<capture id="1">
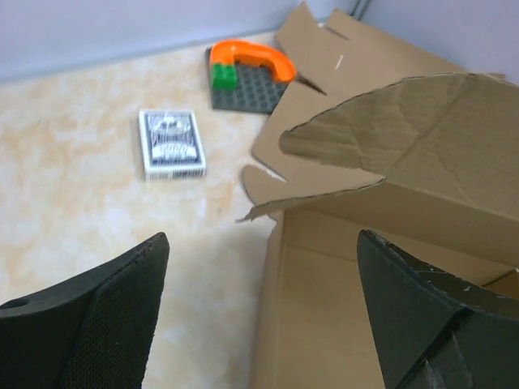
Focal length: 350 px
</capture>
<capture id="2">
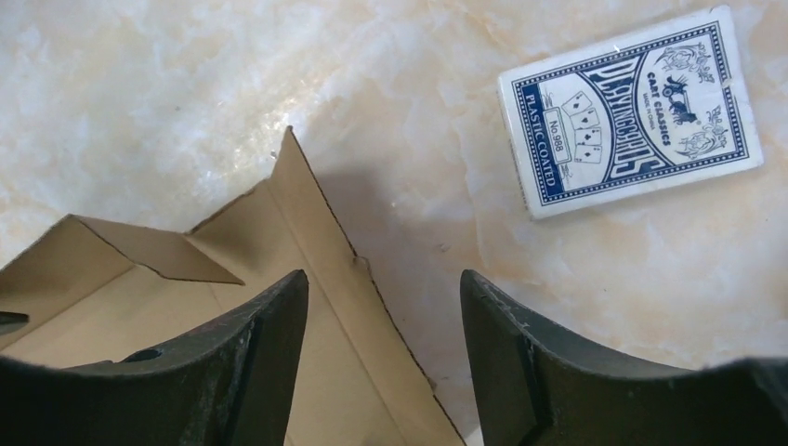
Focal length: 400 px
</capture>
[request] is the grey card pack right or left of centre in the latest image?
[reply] right
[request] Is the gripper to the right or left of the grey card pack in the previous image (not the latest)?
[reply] right
